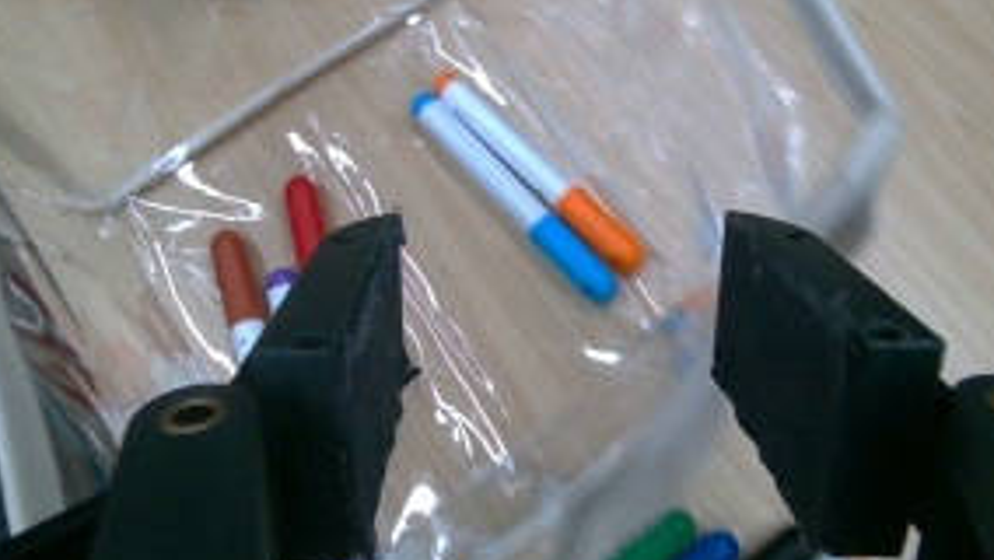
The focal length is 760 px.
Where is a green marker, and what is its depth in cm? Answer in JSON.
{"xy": [652, 551], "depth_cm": 29.7}
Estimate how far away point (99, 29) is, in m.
0.40
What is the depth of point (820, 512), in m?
0.08
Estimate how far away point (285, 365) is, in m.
0.07
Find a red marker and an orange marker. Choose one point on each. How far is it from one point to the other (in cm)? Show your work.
Red marker: pixel (302, 194), depth ≈ 35.4 cm
Orange marker: pixel (565, 194), depth ≈ 34.9 cm
Difference across the image ≈ 12.1 cm
Depth difference = 35.4 - 34.9 = 0.5 cm
Total distance = √(difference across the image² + depth difference²) = √(12.1² + 0.5²) = 12.1 cm
